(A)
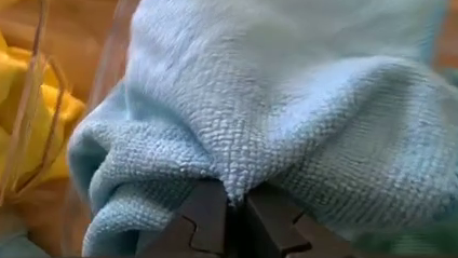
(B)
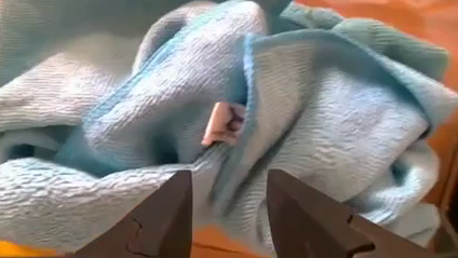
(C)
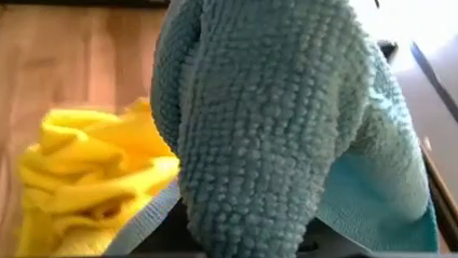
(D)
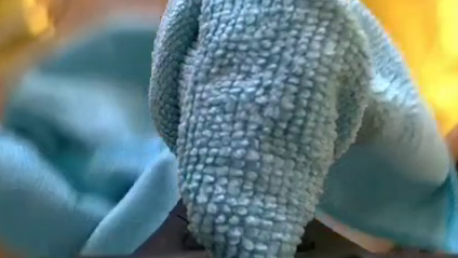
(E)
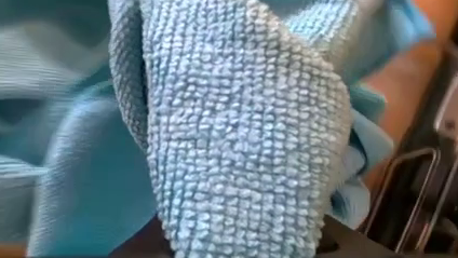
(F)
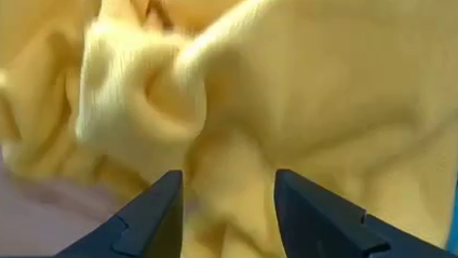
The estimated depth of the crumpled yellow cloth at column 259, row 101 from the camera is 137 mm.
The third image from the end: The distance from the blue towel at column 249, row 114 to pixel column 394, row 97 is 57 mm.
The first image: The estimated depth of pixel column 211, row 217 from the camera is 72 mm.
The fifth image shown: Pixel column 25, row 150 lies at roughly 144 mm from the camera.
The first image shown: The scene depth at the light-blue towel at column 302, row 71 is 115 mm.
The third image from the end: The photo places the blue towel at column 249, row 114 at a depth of 66 mm.
